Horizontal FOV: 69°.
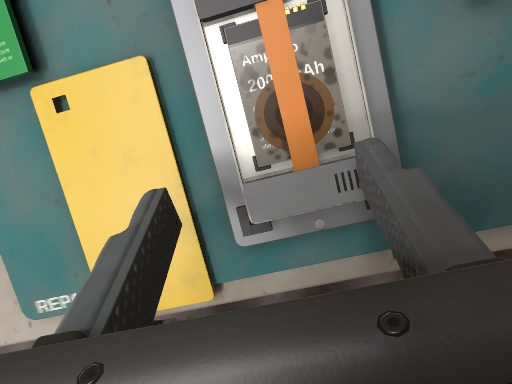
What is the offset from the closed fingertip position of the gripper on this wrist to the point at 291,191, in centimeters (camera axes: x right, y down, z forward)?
(1.4, 0.2, 2.2)

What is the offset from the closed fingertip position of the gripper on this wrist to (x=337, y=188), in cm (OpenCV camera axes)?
(3.5, 0.1, 2.0)

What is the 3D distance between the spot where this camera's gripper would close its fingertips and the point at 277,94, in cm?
4.5

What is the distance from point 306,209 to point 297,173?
0.018 m

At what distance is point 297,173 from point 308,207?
0.056 ft

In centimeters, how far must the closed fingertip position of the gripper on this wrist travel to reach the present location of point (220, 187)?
4.0

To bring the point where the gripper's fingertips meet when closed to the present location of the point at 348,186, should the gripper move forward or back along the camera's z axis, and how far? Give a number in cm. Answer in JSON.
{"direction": "forward", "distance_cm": 1.9}

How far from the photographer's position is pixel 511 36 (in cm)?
17.2

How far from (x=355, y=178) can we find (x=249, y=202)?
50 mm

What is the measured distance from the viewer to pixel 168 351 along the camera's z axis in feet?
0.207

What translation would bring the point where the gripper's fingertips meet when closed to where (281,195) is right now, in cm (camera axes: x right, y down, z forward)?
(0.9, 0.4, 2.3)

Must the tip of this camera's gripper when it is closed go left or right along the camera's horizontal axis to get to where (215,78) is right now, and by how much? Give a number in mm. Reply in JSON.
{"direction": "left", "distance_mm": 22}

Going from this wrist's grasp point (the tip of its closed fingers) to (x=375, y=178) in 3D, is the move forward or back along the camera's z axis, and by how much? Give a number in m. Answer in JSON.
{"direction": "back", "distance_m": 0.036}

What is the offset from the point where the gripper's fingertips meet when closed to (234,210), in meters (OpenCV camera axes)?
(-0.014, 0.012, 0.035)

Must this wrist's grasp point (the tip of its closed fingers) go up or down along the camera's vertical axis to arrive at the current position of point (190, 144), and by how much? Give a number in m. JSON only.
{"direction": "up", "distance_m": 0.022}

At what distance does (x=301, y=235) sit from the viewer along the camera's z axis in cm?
19.9

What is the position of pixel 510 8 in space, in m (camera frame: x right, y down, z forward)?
(0.116, -0.083, 0.170)

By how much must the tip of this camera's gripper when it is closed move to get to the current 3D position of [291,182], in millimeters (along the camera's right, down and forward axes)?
(14, -2, 21)

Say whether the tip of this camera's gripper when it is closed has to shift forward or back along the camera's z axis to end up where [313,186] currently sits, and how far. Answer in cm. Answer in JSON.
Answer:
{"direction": "forward", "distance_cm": 2.1}

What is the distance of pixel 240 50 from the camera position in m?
0.167
